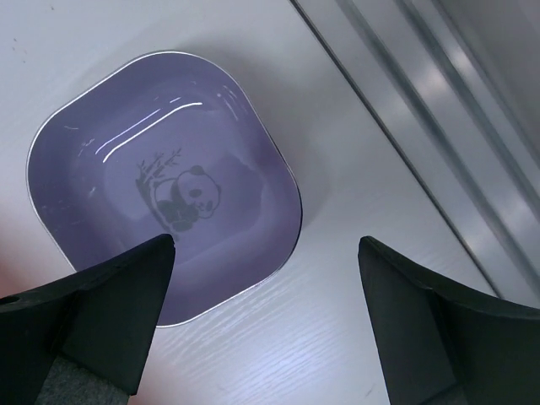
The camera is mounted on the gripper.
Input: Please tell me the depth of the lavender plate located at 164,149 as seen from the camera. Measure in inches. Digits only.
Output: 8.4
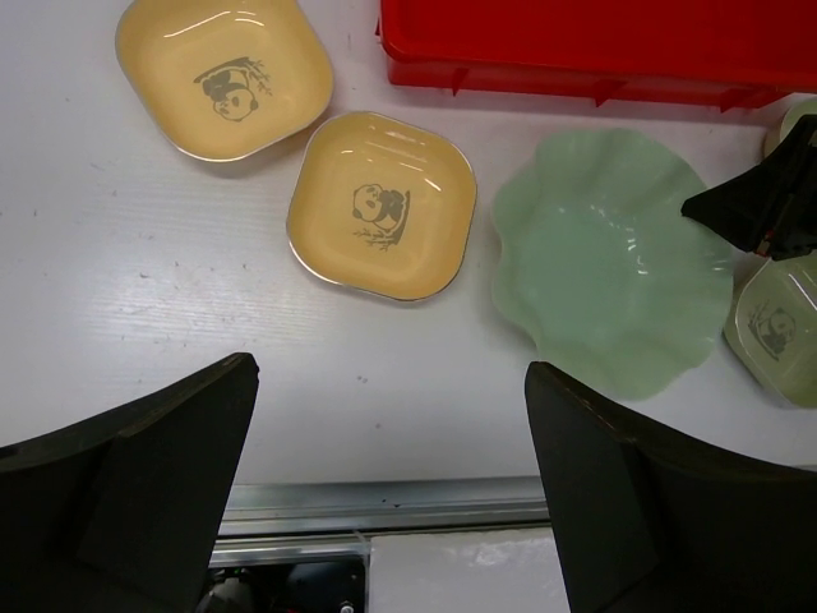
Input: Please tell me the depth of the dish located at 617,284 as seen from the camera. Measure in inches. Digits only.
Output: 18.5
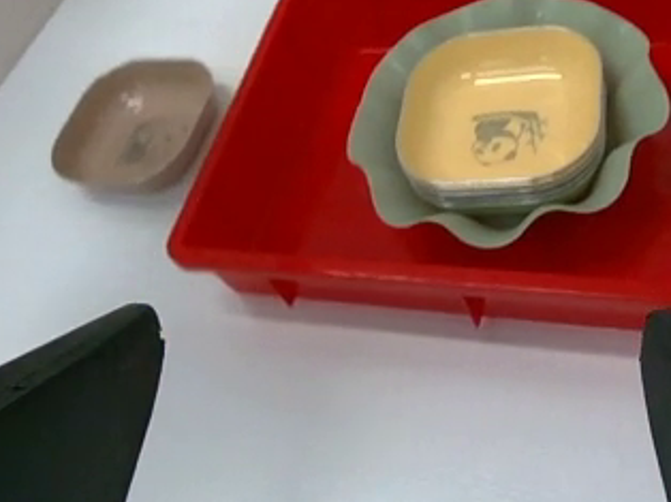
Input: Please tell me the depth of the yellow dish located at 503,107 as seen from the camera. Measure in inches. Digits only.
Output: 24.8
